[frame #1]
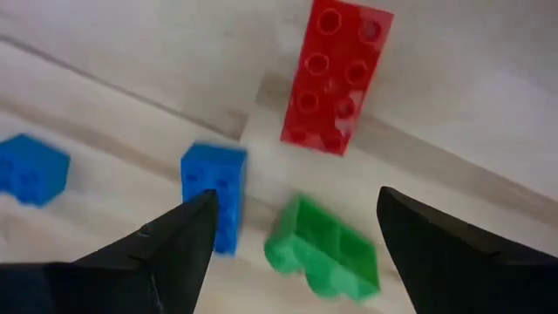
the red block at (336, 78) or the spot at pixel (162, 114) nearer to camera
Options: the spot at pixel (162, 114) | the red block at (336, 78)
the red block at (336, 78)

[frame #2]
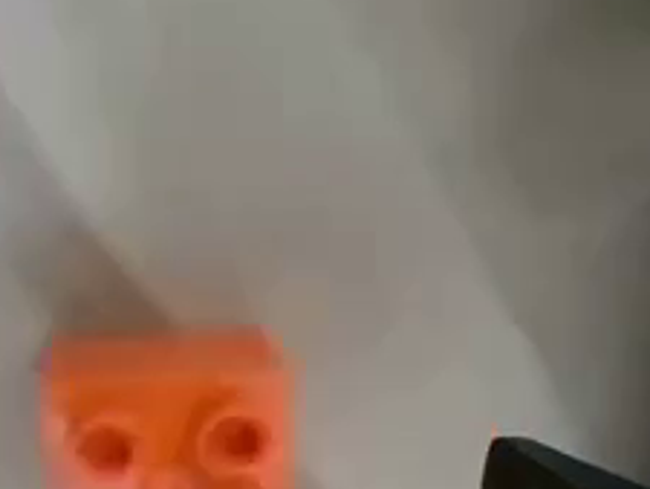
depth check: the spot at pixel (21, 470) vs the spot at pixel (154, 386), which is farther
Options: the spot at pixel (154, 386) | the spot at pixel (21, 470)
the spot at pixel (21, 470)

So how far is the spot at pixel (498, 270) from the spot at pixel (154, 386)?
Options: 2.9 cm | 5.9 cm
5.9 cm

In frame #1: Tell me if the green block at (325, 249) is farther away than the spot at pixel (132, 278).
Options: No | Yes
Yes

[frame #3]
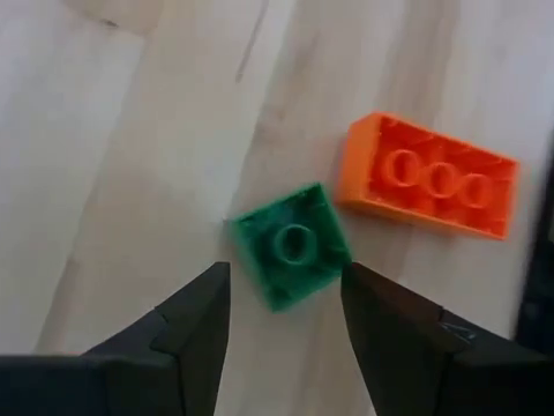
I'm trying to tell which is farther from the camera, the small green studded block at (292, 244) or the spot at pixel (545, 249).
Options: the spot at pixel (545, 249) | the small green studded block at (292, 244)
the spot at pixel (545, 249)

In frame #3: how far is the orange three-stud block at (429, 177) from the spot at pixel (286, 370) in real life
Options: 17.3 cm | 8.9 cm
8.9 cm

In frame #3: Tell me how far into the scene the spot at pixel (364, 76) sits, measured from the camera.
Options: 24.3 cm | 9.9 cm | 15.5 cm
15.5 cm

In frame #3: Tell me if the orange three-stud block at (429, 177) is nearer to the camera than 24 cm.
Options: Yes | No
Yes

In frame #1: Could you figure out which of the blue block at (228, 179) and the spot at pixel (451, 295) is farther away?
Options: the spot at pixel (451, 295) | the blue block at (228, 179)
the blue block at (228, 179)

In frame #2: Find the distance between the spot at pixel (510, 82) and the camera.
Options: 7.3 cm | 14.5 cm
14.5 cm

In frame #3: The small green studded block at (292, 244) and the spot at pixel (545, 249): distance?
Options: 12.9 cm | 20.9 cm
12.9 cm

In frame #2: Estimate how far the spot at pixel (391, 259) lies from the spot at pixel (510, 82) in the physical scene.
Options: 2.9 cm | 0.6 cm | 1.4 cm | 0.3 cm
2.9 cm

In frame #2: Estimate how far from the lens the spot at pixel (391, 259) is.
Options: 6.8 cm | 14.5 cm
14.5 cm

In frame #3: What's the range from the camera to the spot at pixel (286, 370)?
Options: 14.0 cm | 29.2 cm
14.0 cm

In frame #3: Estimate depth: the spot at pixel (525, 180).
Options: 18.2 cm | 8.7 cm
18.2 cm

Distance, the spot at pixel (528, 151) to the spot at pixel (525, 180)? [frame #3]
1.4 cm

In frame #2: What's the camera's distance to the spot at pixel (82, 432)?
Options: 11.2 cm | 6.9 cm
11.2 cm

